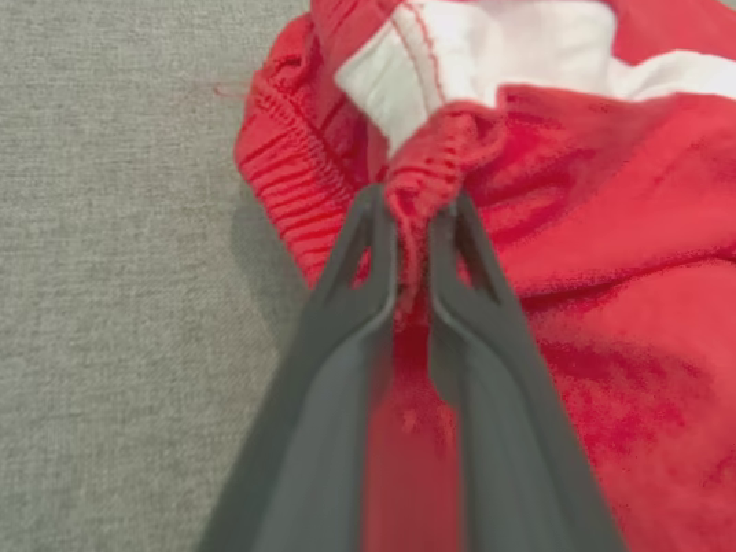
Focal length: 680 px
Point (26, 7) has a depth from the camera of 18.5 cm.
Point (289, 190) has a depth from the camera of 14.3 cm.
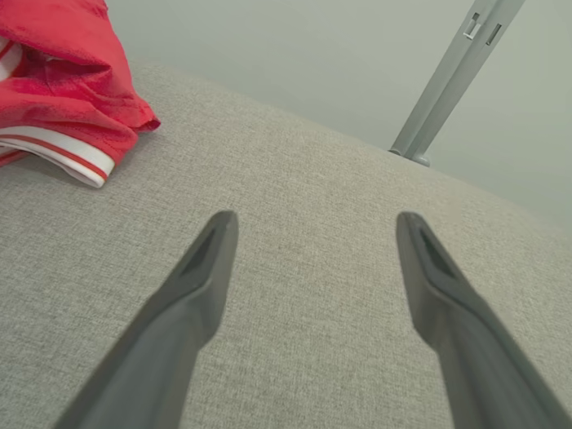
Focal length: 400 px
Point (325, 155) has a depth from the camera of 34.8 cm.
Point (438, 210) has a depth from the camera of 34.6 cm.
